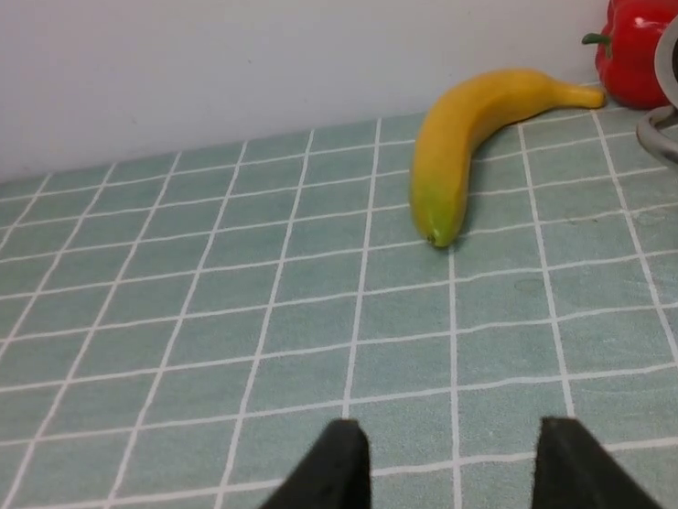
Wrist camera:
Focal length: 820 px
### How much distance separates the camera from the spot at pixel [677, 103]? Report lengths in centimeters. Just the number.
35.6

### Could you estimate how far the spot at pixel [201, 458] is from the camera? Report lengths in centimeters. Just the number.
34.2

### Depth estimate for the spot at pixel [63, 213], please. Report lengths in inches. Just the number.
21.2

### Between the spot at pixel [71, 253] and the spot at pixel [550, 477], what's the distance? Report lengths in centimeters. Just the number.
43.6

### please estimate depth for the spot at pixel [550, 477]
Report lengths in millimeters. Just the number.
99

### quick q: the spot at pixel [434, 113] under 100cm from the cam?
yes

